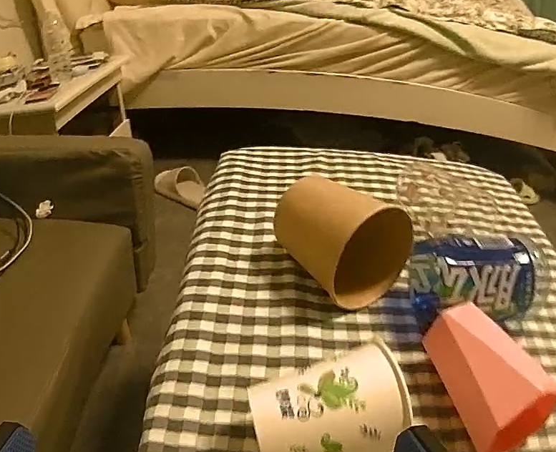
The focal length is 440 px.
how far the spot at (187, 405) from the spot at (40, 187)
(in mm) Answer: Best guess: 702 mm.
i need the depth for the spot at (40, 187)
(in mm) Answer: Its depth is about 794 mm.
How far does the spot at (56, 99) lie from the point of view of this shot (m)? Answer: Approximately 0.959 m.
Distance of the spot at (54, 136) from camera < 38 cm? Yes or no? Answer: No.
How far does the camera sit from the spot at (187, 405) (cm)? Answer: That's 26.6 cm.
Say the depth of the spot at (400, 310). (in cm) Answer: Looks like 34.9 cm.
